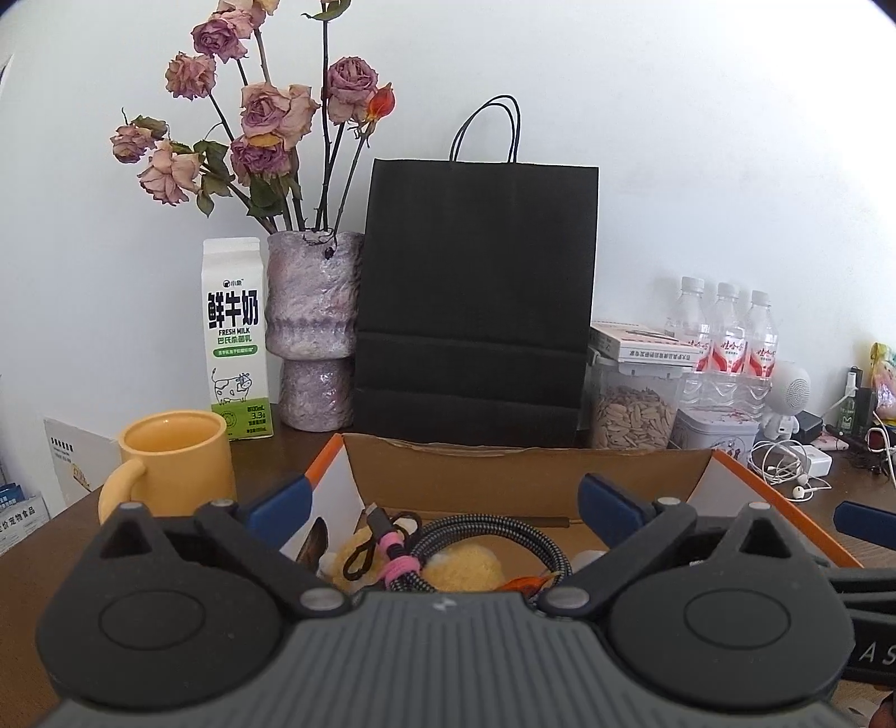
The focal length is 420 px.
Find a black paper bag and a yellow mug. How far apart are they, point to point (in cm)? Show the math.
Black paper bag: at (477, 259), depth ≈ 43.2 cm
Yellow mug: at (175, 466), depth ≈ 24.5 cm
Gap across the image ≈ 29.2 cm
Depth gap = 43.2 - 24.5 = 18.7 cm
Straight-line distance = sqrt(gap across the image^2 + depth gap^2) = sqrt(29.2^2 + 18.7^2) = 34.7 cm
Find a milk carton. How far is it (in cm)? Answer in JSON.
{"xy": [231, 261], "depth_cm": 41.0}
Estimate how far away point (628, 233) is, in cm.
50.4
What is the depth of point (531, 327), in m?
0.436
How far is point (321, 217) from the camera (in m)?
0.429
